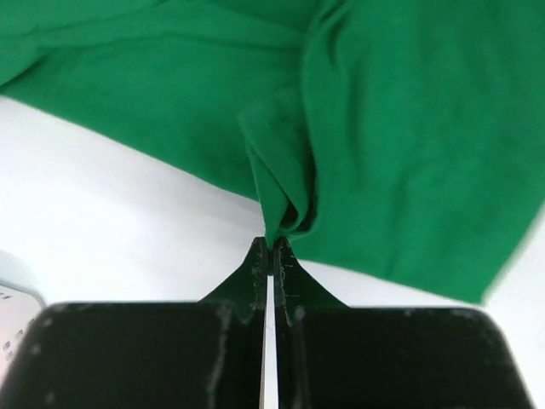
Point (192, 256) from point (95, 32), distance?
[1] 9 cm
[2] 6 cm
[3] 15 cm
[3]
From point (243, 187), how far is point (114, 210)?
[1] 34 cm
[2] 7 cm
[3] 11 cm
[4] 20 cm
[3]
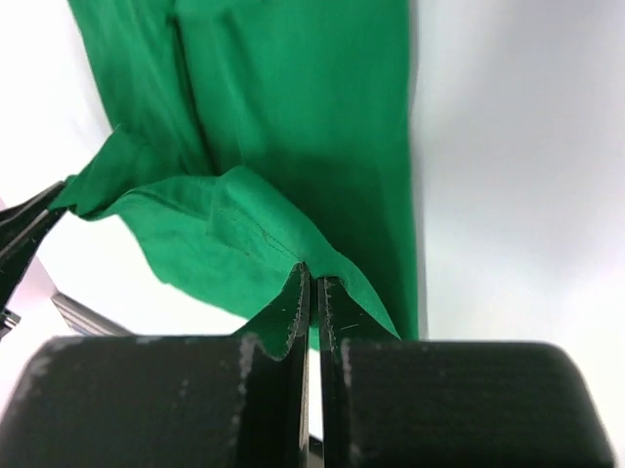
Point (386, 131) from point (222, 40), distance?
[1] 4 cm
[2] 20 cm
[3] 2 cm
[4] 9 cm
[4]
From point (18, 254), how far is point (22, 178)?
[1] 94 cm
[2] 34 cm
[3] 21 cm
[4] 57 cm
[2]
